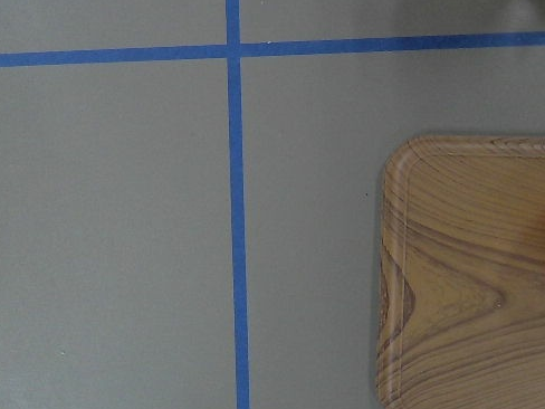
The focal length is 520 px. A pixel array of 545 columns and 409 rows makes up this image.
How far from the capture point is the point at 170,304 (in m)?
0.403

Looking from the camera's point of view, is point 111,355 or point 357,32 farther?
point 111,355

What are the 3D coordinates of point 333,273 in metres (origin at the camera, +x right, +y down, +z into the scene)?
(0.046, 0.052, 0.398)

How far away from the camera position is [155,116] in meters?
0.389

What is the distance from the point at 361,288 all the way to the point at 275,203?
0.091 metres

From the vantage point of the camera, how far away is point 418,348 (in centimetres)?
38.8

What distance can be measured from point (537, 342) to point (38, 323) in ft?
1.236

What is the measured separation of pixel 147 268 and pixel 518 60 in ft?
1.036

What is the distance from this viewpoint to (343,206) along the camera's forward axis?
0.393 meters

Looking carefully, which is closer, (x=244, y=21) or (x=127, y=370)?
(x=244, y=21)

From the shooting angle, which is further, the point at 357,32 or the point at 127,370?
the point at 127,370

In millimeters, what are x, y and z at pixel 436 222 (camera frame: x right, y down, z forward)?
(117, 13, 379)

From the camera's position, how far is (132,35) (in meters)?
0.383

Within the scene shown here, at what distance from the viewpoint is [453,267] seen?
382 mm

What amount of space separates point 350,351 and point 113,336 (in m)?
0.185

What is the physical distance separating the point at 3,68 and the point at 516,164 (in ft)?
1.271

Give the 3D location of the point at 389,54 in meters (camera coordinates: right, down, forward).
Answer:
(0.086, -0.111, 0.383)

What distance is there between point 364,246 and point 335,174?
5.8 cm

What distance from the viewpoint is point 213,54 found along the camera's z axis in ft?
1.261

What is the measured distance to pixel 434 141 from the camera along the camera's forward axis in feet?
1.234

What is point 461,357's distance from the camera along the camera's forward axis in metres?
0.388
